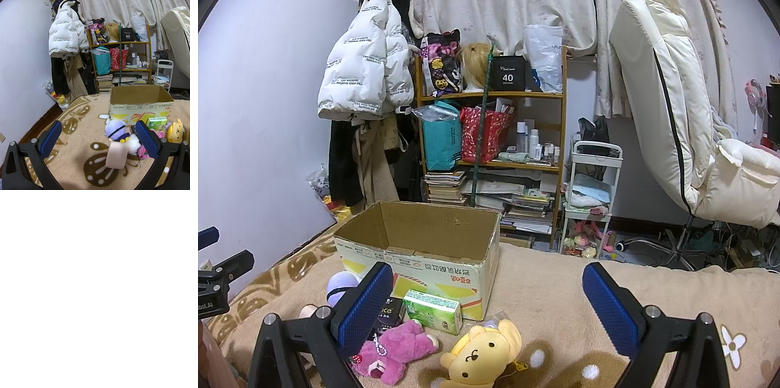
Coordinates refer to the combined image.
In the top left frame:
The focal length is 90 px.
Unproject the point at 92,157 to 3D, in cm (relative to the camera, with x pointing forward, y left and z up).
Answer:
(23.9, 1.2, -20.0)

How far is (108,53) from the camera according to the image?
0.91 m

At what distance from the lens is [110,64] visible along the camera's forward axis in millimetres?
1005

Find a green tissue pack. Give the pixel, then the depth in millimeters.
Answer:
[156, 124], 249 millimeters

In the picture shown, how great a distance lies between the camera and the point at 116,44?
2.926ft

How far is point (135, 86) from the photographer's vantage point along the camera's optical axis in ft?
1.24

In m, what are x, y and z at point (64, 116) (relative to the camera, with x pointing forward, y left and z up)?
(0.479, 0.172, -0.122)

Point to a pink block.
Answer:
(116, 155)

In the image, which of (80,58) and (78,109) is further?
(80,58)

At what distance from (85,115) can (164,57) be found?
0.89 m

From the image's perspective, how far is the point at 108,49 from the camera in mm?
912

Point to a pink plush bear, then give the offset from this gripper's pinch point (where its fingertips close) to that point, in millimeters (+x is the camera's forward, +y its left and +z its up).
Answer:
(143, 151), offset (59, -128, -123)

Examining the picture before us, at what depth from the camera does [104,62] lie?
0.95 metres

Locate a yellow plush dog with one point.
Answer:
[174,133]

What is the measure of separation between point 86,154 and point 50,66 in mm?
1184

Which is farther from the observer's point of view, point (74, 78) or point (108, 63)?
point (74, 78)

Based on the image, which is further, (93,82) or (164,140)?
(93,82)

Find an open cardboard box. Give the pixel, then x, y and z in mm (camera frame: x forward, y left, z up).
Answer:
(141, 100), at (401, -226, -28)

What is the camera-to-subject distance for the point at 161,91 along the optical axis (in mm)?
336

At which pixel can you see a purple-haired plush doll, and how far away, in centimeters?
(115, 130), 26.5 centimeters

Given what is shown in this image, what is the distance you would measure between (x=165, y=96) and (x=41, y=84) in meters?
1.23

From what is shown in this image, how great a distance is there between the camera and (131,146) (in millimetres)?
208

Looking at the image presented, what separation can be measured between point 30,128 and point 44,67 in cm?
80.3
